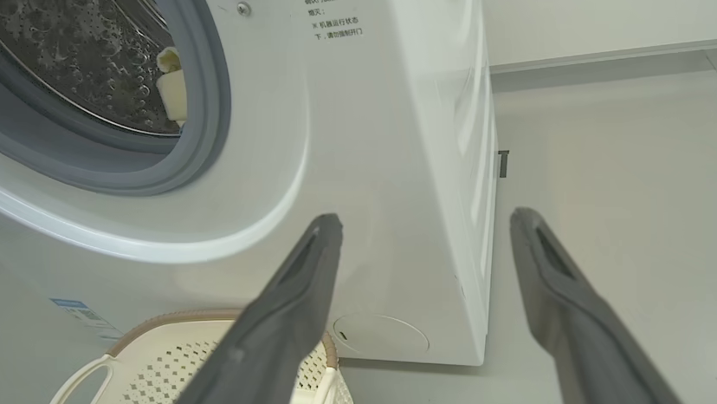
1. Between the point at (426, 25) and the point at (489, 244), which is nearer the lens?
point at (426, 25)
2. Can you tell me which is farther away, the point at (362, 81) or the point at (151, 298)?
point at (151, 298)
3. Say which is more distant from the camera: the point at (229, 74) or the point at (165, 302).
point at (165, 302)
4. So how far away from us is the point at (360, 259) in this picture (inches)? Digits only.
15.3
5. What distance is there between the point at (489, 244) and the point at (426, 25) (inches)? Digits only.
14.0
